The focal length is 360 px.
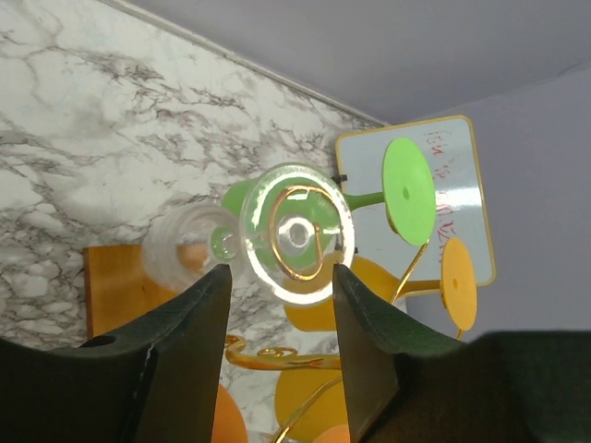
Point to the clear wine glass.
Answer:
(297,235)

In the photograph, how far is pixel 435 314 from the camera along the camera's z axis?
36.92 inches

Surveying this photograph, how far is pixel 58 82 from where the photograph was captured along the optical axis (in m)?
0.399

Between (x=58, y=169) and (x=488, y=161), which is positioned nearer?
(x=58, y=169)

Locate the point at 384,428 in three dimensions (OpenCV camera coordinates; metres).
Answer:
(0.016, 0.038, 0.066)

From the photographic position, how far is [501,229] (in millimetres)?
841

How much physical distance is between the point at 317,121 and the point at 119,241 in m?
0.472

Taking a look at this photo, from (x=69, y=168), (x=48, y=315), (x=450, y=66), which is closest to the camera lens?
(x=48, y=315)

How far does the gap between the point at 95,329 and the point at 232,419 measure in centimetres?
24.9

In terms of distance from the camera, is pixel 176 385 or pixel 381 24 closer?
pixel 176 385

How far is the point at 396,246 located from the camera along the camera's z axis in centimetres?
74.0

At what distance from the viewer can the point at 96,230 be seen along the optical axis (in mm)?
412

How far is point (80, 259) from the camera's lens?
39.6 centimetres

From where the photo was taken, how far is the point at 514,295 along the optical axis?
81.9 centimetres

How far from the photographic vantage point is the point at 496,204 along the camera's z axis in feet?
2.786

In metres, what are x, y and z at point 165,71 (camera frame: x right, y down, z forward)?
(-0.185, -0.215, 0.500)

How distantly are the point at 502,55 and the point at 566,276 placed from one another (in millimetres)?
470

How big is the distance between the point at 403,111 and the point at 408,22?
15.09 inches
